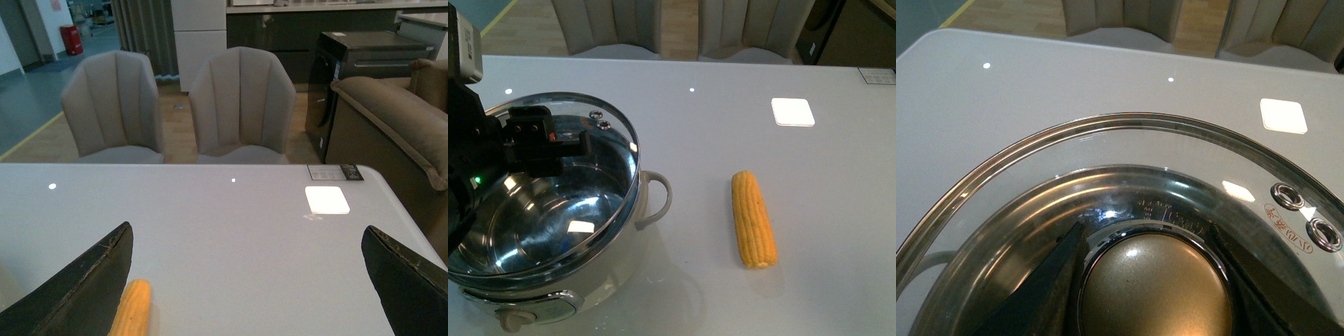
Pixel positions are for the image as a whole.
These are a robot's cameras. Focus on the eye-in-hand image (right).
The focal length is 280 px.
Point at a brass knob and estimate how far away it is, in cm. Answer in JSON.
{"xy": [1156, 287], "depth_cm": 7.8}
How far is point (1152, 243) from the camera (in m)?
0.084
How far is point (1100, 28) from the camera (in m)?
1.195
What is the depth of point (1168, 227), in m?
0.089
